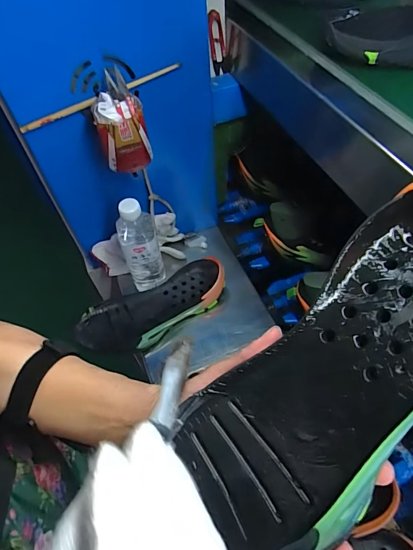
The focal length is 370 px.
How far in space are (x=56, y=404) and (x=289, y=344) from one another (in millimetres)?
193

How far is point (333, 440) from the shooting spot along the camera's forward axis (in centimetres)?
21.4

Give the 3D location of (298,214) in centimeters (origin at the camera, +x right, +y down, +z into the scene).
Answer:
(16.7, -11.1, 66.1)

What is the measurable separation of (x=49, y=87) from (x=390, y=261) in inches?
36.27

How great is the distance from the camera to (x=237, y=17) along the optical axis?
521 millimetres

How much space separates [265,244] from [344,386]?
57.9cm

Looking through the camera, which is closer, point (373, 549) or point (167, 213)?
point (373, 549)

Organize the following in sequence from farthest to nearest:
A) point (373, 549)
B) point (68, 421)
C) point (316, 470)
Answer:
1. point (373, 549)
2. point (68, 421)
3. point (316, 470)

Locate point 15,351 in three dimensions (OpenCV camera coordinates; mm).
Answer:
(-161, 65, 317)

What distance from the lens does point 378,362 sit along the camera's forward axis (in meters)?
0.211

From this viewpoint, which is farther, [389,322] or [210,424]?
[210,424]

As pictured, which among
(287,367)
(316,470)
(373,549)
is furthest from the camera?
(373,549)

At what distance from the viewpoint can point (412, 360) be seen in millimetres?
201

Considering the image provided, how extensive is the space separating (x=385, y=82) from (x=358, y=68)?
0.038 m

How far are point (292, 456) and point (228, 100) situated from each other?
0.519m

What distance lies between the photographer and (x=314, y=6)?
52.0 centimetres

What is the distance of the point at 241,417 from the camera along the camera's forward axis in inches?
9.81

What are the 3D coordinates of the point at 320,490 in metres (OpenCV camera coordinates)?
(0.063, 0.118, 0.209)

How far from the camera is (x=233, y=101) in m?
0.577

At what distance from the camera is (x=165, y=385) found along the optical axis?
215mm

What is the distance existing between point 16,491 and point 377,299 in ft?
1.039

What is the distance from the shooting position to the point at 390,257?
0.229m
